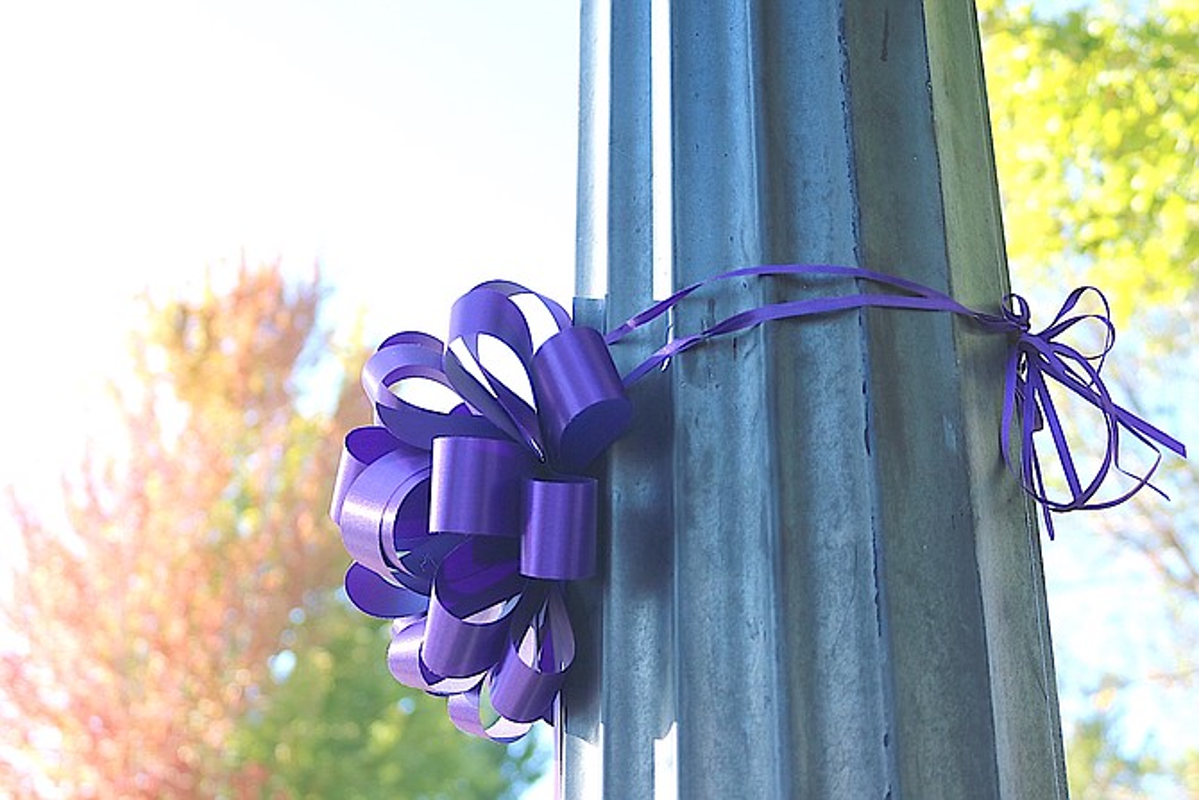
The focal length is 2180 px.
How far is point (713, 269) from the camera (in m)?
0.880
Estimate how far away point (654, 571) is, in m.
0.854
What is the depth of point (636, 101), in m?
0.955
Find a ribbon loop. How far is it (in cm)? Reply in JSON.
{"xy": [578, 398], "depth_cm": 85.6}
